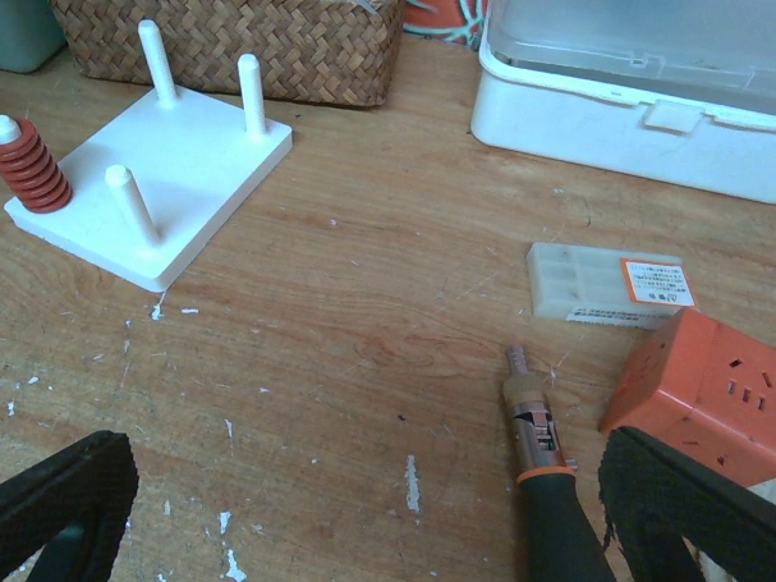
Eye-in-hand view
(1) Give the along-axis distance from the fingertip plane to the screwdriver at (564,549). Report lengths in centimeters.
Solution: 6.5 centimeters along the approach axis.
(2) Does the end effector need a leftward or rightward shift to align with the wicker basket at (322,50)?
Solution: My answer: left.
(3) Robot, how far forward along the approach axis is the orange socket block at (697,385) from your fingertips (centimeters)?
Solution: 10.7 centimeters ahead.
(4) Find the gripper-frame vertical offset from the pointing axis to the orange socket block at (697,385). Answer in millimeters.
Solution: The gripper's vertical error to the orange socket block at (697,385), expressed in its own frame, is 68 millimeters down.
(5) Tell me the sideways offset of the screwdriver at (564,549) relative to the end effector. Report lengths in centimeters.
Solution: From here, 8.3 centimeters right.
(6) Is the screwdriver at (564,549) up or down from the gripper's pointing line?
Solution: To aim directly at the screwdriver at (564,549), the end effector must shift, in its own frame, down.
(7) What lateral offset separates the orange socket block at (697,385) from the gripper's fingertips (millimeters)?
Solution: 147 millimeters right to line up with the orange socket block at (697,385).
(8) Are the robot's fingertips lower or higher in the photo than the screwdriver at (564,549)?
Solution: The robot's fingertips are higher in the photo.
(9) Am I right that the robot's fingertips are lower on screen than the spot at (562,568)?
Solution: No.
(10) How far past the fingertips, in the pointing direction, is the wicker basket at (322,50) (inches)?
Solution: Approximately 12.8 inches.
